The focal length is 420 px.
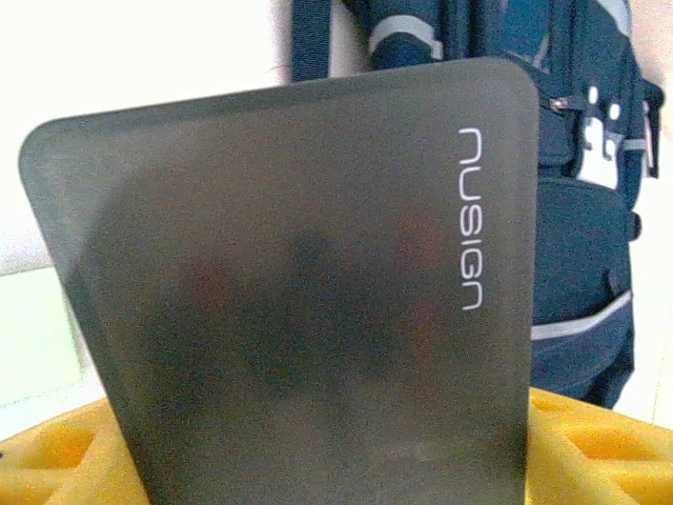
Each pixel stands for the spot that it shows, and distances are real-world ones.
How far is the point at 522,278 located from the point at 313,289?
0.108ft

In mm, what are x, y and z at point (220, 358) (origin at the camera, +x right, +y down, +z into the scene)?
(-18, 17, 64)

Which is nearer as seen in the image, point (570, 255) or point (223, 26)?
point (223, 26)

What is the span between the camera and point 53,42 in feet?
0.597

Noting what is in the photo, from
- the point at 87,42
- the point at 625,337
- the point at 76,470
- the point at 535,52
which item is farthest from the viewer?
the point at 625,337

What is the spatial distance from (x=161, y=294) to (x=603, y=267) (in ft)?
1.256

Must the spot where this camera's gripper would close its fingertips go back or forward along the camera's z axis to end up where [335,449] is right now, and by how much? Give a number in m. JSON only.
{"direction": "back", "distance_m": 0.022}

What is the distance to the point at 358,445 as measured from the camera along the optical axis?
7.1cm

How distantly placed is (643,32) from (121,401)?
2.095 ft

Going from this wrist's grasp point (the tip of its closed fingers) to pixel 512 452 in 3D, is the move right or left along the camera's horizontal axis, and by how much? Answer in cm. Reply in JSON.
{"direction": "right", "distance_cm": 3.1}

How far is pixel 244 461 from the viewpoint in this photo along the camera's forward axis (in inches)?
2.78

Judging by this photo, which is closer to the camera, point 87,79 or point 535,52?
point 87,79

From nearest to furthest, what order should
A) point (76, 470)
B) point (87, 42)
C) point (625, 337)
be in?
point (76, 470), point (87, 42), point (625, 337)

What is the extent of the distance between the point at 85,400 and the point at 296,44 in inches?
8.52

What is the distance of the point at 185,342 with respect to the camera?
6.3cm

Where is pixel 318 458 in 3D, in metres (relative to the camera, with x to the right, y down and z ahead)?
(-0.003, 0.036, 0.072)

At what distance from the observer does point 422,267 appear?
0.063 metres

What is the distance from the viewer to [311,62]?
0.242 meters

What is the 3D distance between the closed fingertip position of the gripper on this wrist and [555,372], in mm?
280

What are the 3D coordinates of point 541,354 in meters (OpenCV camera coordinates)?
(0.148, 0.074, 0.298)

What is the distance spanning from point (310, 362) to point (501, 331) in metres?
0.031

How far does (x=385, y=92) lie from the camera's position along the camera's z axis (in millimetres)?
55

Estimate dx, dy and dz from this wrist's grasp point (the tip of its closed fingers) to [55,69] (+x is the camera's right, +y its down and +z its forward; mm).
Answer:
(-128, -116, 89)

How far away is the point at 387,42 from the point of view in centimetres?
23.0

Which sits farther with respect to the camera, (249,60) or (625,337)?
(625,337)

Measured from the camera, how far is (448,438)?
0.239 feet

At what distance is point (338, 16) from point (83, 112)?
0.167m
